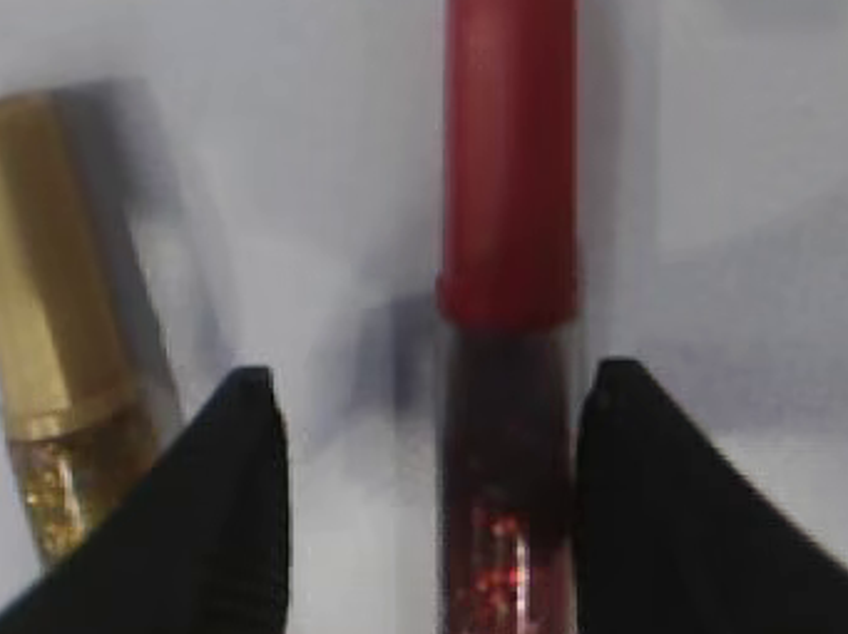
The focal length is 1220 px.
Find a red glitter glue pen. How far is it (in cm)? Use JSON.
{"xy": [506, 341], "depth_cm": 11.2}
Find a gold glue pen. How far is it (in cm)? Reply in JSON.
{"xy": [53, 314], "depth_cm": 11.8}
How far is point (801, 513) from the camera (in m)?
0.128
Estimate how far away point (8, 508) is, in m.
0.136
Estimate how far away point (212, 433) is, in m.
0.101
